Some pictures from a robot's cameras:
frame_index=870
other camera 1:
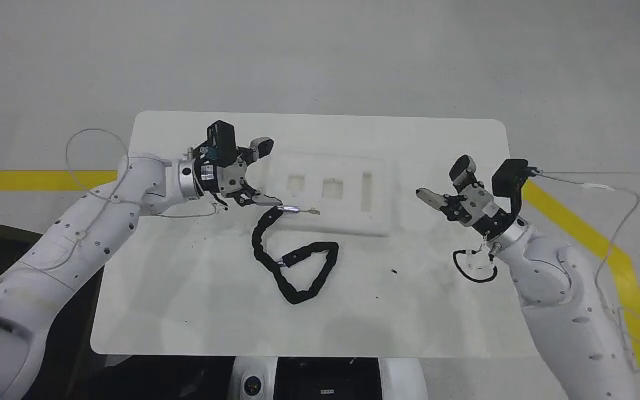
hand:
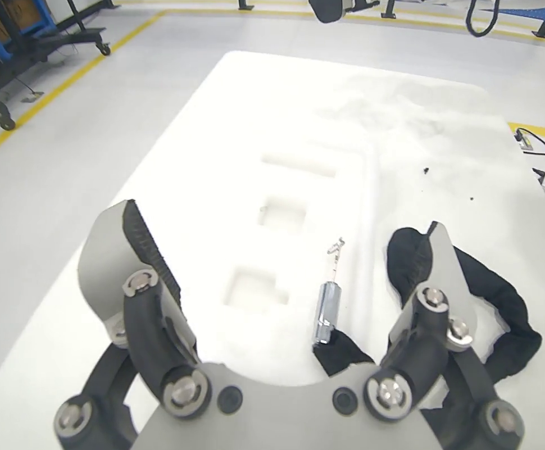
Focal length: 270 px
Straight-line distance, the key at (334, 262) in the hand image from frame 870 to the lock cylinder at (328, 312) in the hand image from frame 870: 2.1 in.
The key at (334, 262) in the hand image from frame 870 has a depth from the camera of 10.1 in.
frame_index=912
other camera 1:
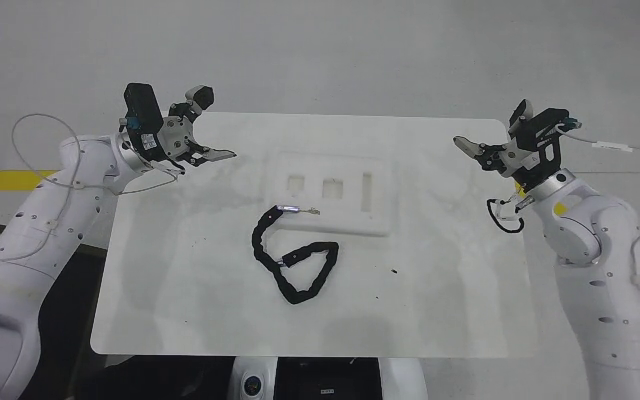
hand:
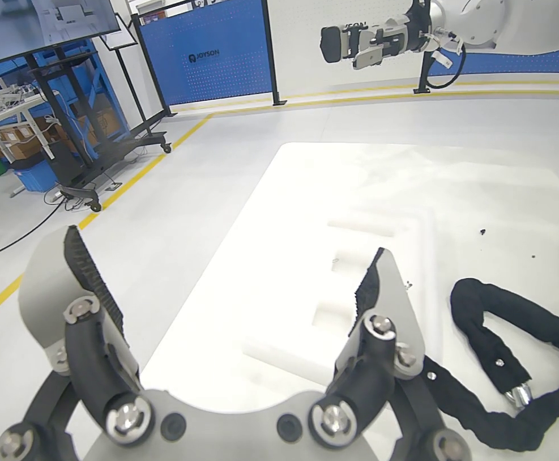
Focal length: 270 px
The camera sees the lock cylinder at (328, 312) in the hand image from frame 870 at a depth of 8.6 in.
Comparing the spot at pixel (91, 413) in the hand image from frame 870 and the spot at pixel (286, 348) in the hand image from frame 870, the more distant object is the spot at pixel (286, 348) in the hand image from frame 870.
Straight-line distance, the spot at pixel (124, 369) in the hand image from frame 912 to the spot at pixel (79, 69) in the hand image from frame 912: 123.8 in.
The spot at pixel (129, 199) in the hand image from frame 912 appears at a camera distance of 74.6 in.
